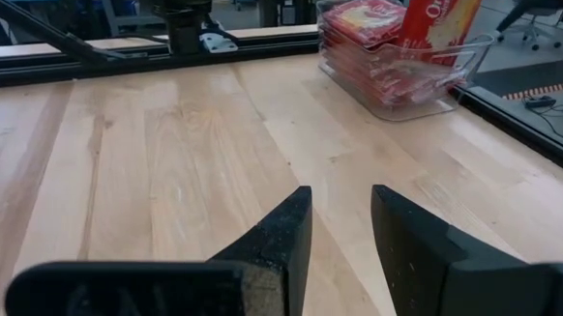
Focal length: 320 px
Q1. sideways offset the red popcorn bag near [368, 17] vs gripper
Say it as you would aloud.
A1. right by six centimetres

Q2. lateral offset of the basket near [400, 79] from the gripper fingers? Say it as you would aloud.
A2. right by eleven centimetres

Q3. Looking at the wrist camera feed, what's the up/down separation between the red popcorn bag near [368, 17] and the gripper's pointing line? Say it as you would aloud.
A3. up by seven centimetres

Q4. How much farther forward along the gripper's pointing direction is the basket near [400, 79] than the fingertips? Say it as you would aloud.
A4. thirty-two centimetres

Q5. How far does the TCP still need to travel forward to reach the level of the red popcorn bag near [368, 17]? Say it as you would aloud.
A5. thirty-five centimetres

